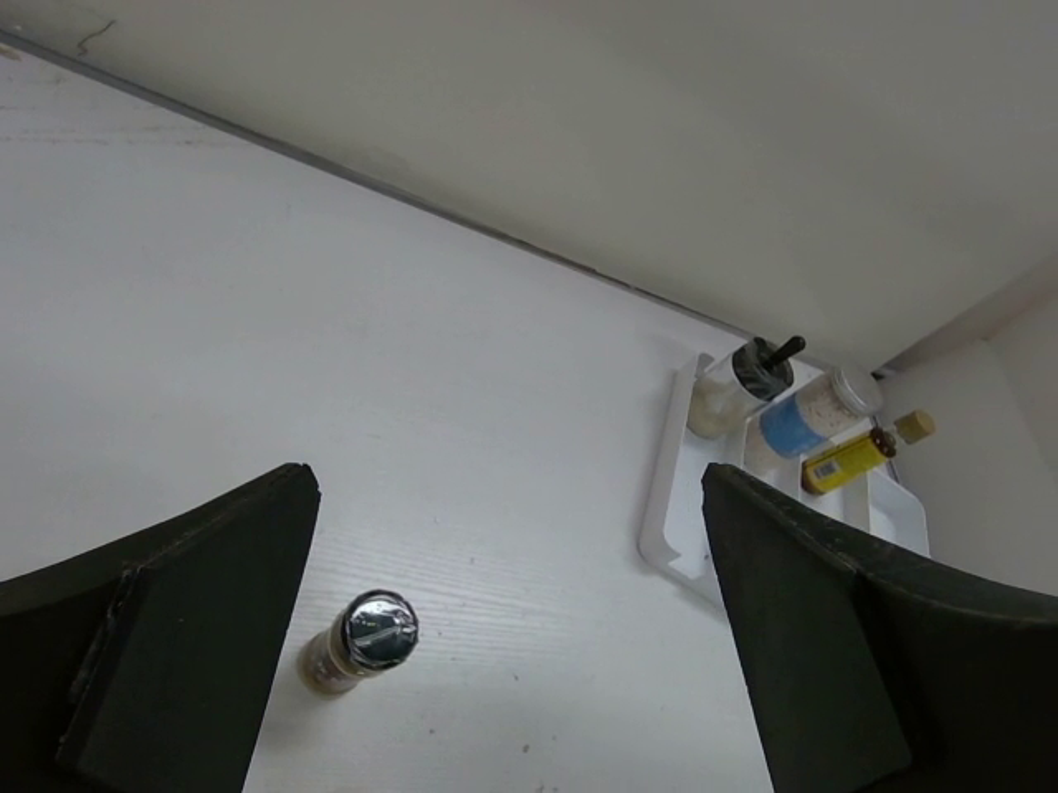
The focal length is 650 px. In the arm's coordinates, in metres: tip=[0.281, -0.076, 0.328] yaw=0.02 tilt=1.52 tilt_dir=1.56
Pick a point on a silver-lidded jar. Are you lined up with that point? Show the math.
Silver-lidded jar: pixel (372, 636)
Where the gripper would land if it went straight down: (260, 711)
Offset right in the image ≈ 0.032 m
Offset up in the image ≈ 0.021 m
Image right, in the arm's axes = (cos(yaw), sin(yaw)) = (cos(0.02), sin(0.02)) = (1.000, 0.020)
Image up, in the arm's axes = (-sin(yaw), cos(yaw)) = (-0.020, 1.000)
Move = offset right * image right + offset up * image up = 0.032 * (1.000, 0.020) + 0.021 * (-0.020, 1.000) = (0.032, 0.022) m
Goal = tip + move = (0.281, -0.076) + (0.032, 0.022) = (0.313, -0.054) m
Distance to move = sqrt(0.032^2 + 0.022^2) = 0.039 m
Lined up (within 0.02 m)? 0.039 >= 0.02, so no
